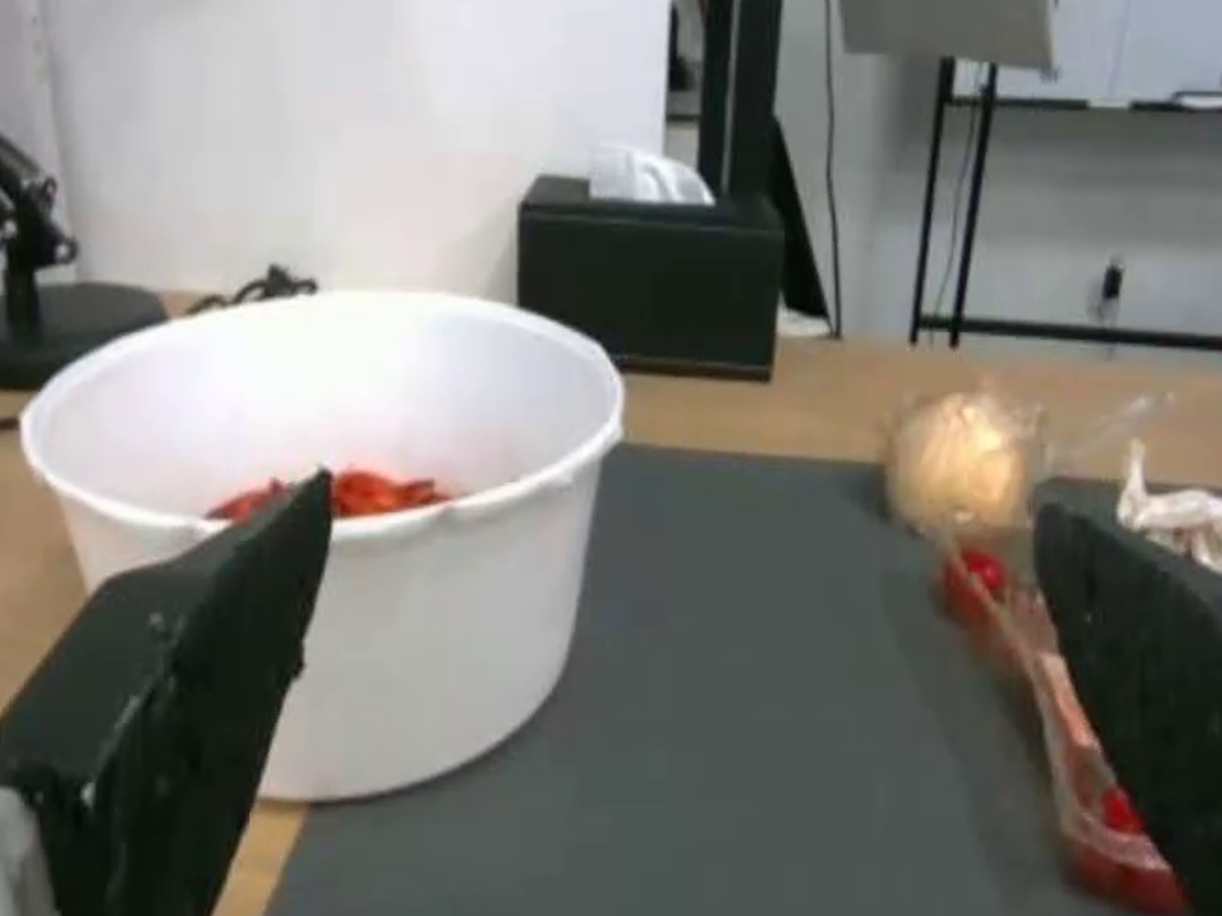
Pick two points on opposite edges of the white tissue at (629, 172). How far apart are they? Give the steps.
Physical size ≈ 9.1 cm
Endpoints: (589, 169), (701, 178)
Apparent size = √((701 − 589)² + (178 − 169)²) = 112 px
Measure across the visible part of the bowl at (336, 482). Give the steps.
Physical size ≈ 22.2 cm
Endpoints: (296, 299), (404, 785)
Apparent size = √((404 − 296)² + (785 − 299)²) = 498 px
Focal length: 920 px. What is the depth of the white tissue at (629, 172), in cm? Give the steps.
Distance from the camera = focal length × physical size / apparent size = 920 × 9.1 / 112 = 74.8 cm
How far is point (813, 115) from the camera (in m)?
2.871
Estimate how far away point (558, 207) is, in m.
0.683
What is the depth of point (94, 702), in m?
0.082
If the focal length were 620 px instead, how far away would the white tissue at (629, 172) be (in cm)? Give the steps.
Distance from the camera = focal length × physical size / apparent size = 620 × 9.1 / 112 = 50.4 cm
